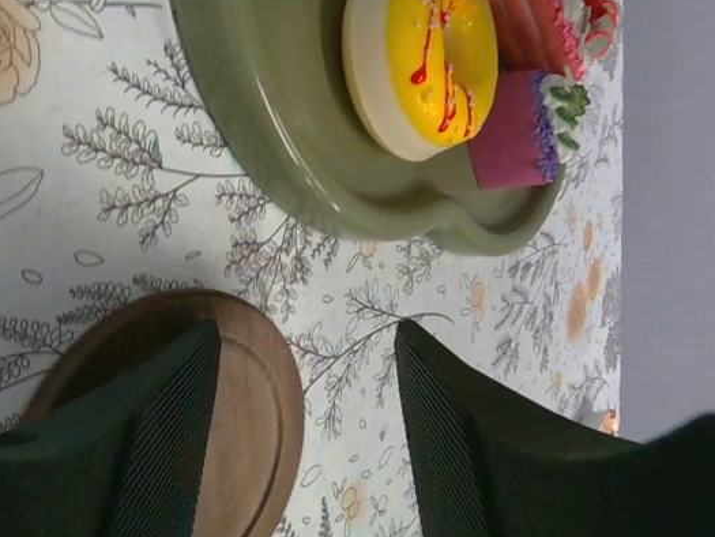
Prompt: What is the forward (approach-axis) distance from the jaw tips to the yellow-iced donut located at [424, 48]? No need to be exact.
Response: 7 centimetres

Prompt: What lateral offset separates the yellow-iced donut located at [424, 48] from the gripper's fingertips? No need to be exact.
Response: 3 centimetres to the right

